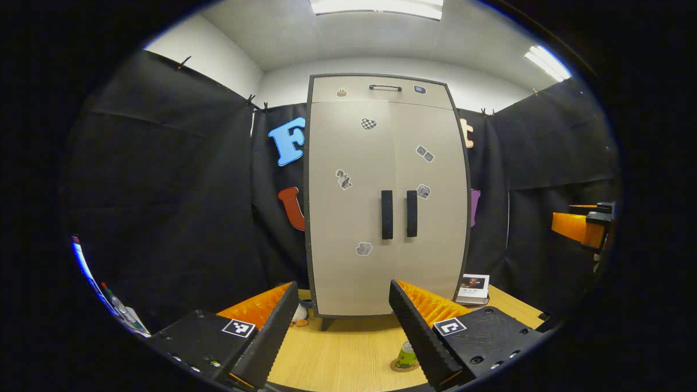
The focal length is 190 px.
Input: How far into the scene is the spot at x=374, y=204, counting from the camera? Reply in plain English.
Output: The z-distance from the camera to the spot at x=374, y=204 is 0.487 meters.
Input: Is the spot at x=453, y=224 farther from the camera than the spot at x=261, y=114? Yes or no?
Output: no
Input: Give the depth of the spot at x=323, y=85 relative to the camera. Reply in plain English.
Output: The spot at x=323, y=85 is at a depth of 0.526 meters.
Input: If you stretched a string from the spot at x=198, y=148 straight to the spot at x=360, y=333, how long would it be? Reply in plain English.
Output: The straight-line distance between the spot at x=198, y=148 and the spot at x=360, y=333 is 1.138 meters.
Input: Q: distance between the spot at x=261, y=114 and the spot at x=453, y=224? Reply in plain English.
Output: As the crow flies, the spot at x=261, y=114 to the spot at x=453, y=224 is 1.334 meters.
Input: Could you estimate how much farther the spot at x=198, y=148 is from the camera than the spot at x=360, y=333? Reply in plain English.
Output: The spot at x=198, y=148 sits deeper in the scene than the spot at x=360, y=333, by 0.126 meters.
